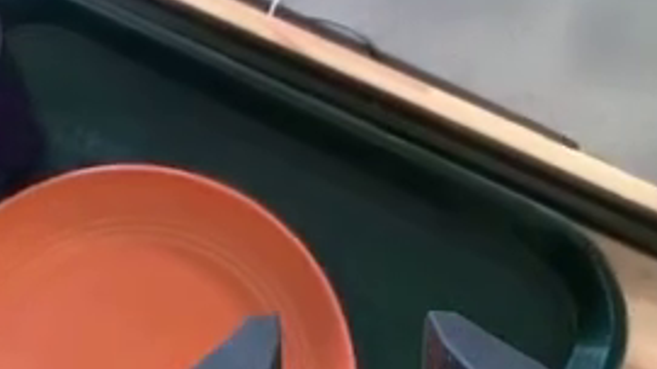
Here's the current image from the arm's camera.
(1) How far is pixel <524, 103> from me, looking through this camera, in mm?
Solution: I'd estimate 1411 mm.
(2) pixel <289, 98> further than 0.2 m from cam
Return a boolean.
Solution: true
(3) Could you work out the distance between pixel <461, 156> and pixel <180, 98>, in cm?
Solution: That's roughly 17.6 cm.
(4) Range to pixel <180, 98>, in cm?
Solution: It's 49.1 cm away.
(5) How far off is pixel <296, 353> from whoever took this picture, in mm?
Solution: 428 mm or so.
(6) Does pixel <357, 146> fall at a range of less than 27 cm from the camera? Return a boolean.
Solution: false
